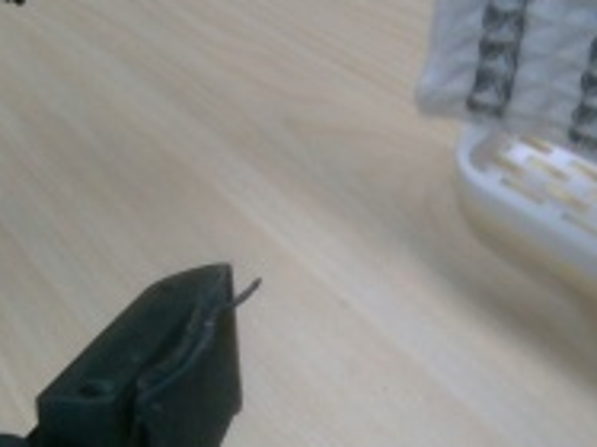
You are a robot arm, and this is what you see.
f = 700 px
Operator: Distance of pixel (55, 282) from the lens (cm)? Return JSON.
Robot: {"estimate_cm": 31.0}
Operator: Is pixel (461, 202) nearer to the camera than pixel (333, 90), or the other way round? Return JSON.
Robot: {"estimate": "pixel (461, 202)"}
Operator: How much more depth does pixel (509, 52) have than pixel (75, 439) (cm)? Return JSON.
Robot: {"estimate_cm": 14.4}
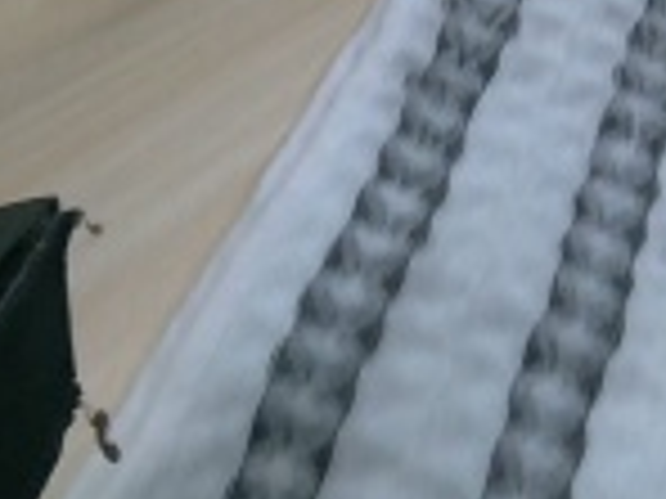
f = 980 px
Operator: Distance of pixel (267, 388) from the lens (cm)? Return JSON.
Robot: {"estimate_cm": 15.3}
